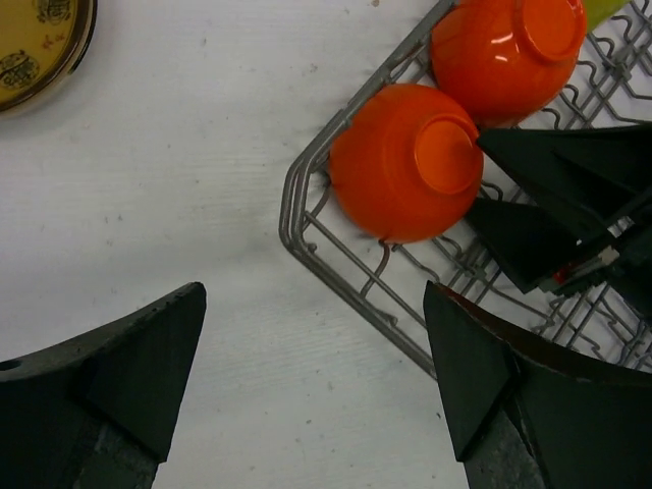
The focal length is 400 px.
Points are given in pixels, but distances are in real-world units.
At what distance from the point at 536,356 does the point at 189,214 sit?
22.8 centimetres

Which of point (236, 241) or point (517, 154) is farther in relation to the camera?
point (236, 241)

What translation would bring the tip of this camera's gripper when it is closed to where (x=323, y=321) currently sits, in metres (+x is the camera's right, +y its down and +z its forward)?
(0.002, 0.029, 0.141)

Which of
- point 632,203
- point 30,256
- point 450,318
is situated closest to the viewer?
point 450,318

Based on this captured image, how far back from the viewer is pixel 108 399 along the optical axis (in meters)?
0.084

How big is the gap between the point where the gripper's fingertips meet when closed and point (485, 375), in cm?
7.1

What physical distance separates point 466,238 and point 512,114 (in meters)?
0.098

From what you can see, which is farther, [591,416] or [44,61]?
[44,61]

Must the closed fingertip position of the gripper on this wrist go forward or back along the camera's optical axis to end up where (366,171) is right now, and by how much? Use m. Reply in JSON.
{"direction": "forward", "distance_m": 0.098}

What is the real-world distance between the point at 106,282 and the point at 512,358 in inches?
9.58

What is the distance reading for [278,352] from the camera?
0.281 metres

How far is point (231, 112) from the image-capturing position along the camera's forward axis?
26.5cm

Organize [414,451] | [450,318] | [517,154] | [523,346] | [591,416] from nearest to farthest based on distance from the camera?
[591,416] < [523,346] < [450,318] < [517,154] < [414,451]

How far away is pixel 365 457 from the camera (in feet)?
0.997

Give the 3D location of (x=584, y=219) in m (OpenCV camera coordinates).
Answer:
(0.118, -0.013, 0.185)

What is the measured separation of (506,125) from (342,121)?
0.441ft

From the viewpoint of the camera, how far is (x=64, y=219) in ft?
0.783

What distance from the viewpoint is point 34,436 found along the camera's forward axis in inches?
2.48

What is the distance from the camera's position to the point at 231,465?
274mm

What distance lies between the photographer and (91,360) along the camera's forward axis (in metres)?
0.081

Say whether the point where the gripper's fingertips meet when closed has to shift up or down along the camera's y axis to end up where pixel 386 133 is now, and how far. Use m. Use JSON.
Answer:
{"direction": "up", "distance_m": 0.093}

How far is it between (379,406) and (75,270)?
23.1cm

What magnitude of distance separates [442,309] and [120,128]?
0.226 metres

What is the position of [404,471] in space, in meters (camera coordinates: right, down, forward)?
(0.058, 0.178, 0.314)

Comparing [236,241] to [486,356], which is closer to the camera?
[486,356]

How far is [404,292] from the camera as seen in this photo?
0.307 metres

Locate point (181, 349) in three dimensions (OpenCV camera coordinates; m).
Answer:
(-0.048, 0.033, 0.126)
